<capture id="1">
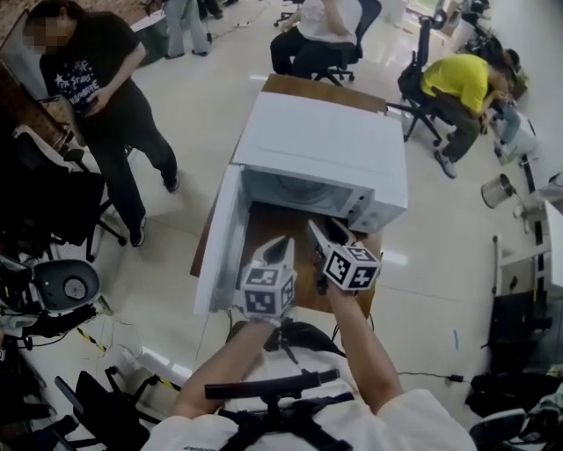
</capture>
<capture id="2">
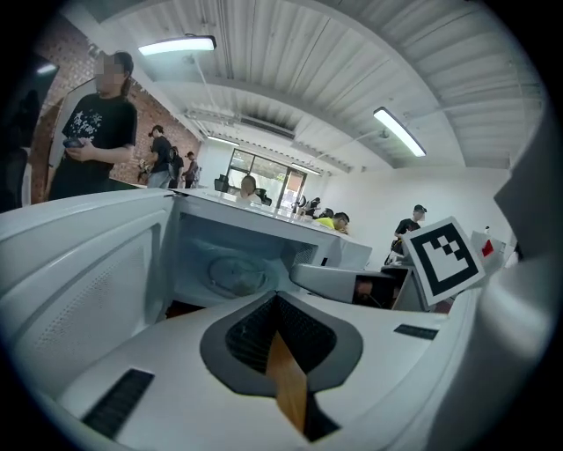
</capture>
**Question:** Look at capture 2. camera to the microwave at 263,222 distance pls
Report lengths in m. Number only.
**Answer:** 0.24

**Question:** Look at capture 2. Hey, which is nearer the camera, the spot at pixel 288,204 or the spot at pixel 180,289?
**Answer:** spot at pixel 180,289

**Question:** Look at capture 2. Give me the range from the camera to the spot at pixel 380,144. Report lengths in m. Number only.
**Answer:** 2.38

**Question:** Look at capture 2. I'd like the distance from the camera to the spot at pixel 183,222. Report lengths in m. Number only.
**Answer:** 0.23

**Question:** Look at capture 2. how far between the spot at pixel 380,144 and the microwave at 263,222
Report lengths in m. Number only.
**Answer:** 3.67

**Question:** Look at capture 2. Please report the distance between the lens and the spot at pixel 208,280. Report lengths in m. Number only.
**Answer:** 0.31

